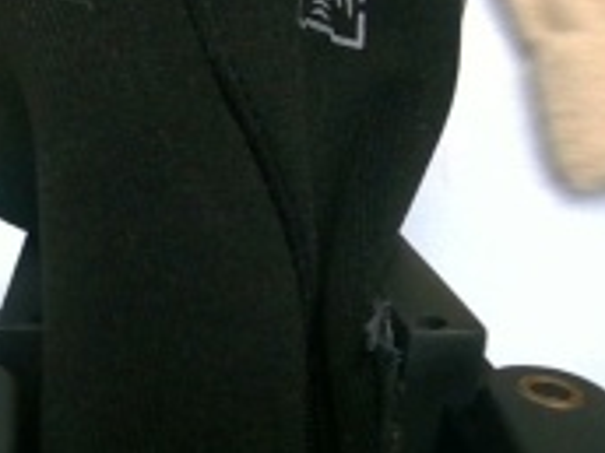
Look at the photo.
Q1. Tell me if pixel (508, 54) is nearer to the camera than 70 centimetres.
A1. yes

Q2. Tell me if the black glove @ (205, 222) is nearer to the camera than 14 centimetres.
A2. yes

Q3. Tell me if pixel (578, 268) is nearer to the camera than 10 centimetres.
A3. no

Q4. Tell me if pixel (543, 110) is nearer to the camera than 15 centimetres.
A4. no

